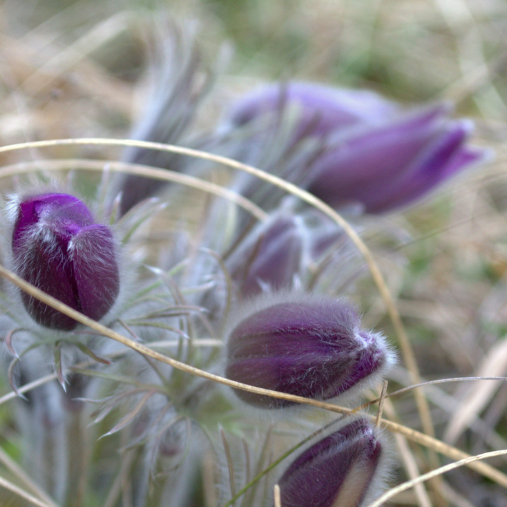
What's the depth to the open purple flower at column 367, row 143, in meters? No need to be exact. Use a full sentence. The open purple flower at column 367, row 143 has a depth from the camera of 0.24 metres.
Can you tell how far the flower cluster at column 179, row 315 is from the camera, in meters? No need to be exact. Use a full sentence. The z-distance from the camera to the flower cluster at column 179, row 315 is 0.18 metres.
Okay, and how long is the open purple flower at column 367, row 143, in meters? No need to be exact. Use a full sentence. The real-world length of the open purple flower at column 367, row 143 comes to approximately 0.05 metres.
